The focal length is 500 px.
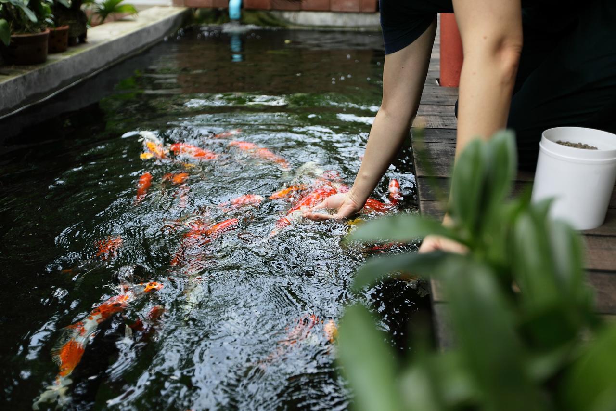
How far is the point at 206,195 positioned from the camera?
2.96 metres

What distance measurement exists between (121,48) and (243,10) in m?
3.43

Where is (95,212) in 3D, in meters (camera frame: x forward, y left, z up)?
(2.79, 1.19, -0.04)

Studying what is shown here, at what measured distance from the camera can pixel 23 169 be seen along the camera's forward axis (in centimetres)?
338

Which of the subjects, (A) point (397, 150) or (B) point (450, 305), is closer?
(B) point (450, 305)

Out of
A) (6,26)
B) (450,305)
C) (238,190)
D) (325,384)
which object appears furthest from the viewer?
(6,26)

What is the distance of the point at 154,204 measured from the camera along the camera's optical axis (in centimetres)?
286

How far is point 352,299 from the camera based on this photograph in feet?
6.74

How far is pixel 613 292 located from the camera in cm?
138

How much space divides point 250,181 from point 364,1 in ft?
23.3

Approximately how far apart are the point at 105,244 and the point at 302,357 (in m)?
1.27

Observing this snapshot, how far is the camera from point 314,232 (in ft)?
8.24

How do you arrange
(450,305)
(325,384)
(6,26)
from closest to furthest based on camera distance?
(450,305) → (325,384) → (6,26)

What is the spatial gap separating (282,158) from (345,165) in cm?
45

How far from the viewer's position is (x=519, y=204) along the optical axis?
2.59ft

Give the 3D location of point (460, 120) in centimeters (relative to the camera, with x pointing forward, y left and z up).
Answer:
(141, -43, 24)

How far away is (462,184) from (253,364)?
1.16 meters

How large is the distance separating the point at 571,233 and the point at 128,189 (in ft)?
9.08

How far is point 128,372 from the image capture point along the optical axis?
1.70 meters

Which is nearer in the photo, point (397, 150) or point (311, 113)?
point (397, 150)

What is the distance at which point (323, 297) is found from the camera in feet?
6.79

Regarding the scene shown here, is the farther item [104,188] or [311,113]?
[311,113]

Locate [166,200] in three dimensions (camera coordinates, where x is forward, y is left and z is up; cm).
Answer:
(290, 82, 3)
